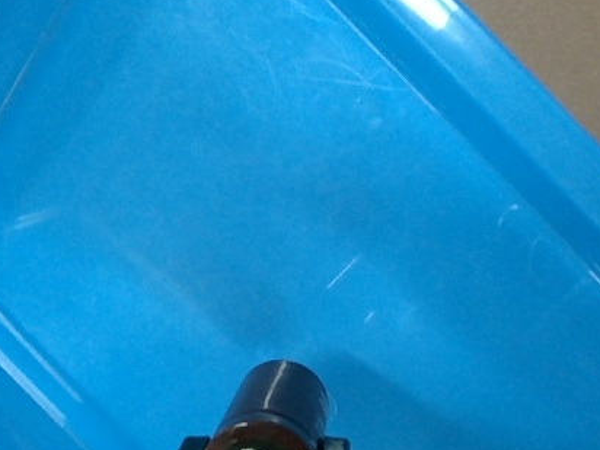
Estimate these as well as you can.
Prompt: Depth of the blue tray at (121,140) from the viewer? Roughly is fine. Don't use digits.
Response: twenty-two centimetres

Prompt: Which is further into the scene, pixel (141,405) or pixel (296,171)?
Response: pixel (141,405)

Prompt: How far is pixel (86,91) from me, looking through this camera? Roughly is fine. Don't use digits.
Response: twenty-two centimetres

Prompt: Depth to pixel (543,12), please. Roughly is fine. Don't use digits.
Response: seventeen centimetres

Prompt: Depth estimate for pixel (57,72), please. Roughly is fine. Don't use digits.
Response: twenty-two centimetres

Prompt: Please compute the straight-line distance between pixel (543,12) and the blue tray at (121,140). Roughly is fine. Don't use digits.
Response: fifteen centimetres

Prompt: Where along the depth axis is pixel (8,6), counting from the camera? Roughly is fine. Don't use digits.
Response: twenty centimetres

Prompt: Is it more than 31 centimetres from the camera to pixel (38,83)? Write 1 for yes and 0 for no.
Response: 0

